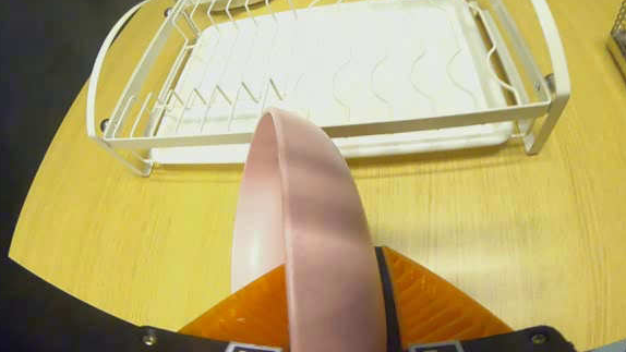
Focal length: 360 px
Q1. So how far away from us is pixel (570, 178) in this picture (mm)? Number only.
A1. 223

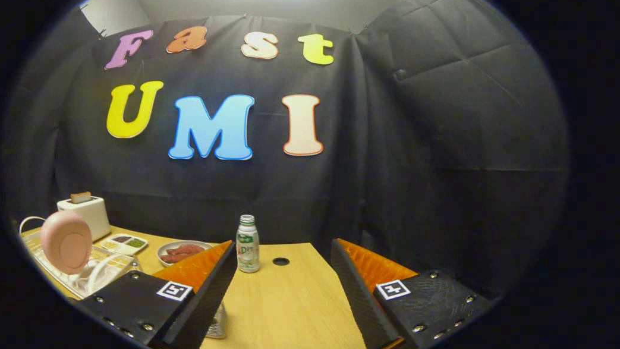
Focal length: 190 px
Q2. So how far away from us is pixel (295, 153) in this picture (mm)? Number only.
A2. 767

